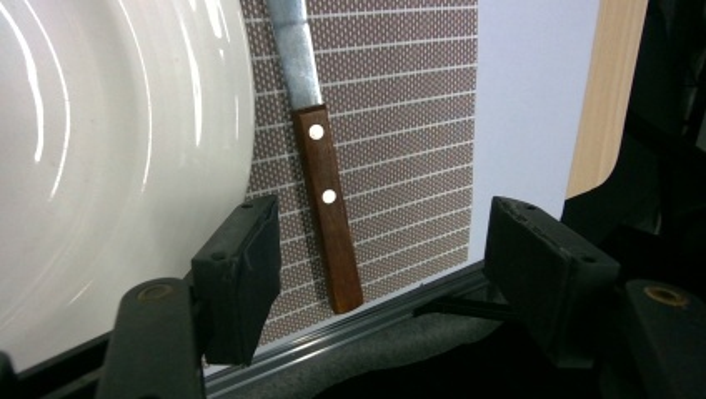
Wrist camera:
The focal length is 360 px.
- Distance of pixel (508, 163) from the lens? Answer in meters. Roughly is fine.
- It's about 0.21 m away.
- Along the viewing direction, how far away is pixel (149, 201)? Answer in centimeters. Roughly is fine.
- I'd estimate 10 cm.
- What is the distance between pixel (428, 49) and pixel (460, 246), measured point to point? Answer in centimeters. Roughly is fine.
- About 11 cm apart.
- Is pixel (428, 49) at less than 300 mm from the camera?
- Yes
